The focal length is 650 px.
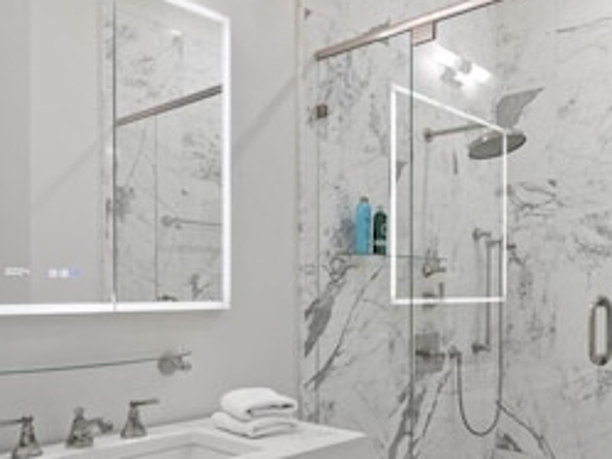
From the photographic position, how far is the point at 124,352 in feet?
6.10

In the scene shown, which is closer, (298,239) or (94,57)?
(94,57)

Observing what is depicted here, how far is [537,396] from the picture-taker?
81.3 inches

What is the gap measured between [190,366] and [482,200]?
105cm

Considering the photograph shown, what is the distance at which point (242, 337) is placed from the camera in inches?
82.5

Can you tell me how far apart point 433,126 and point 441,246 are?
16.1 inches

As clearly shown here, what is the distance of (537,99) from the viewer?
6.60 feet

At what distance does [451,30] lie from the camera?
2123mm

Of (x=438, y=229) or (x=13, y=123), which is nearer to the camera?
(x=13, y=123)

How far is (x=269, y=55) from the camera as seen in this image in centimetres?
225

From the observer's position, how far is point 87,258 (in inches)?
71.3

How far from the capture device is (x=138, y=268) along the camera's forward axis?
6.21 ft

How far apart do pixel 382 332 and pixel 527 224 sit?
65cm

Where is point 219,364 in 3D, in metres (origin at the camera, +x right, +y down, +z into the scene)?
(-0.24, 0.42, 2.04)

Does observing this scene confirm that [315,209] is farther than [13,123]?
Yes

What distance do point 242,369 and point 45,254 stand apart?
2.18 feet

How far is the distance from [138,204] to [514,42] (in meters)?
1.21

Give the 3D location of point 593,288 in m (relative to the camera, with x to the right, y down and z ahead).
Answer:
(0.94, 0.19, 1.95)

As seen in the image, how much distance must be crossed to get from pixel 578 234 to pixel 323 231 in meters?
0.87

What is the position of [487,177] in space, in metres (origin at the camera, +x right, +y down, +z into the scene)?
(0.60, -0.17, 2.07)

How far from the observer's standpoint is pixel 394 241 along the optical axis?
2286 mm
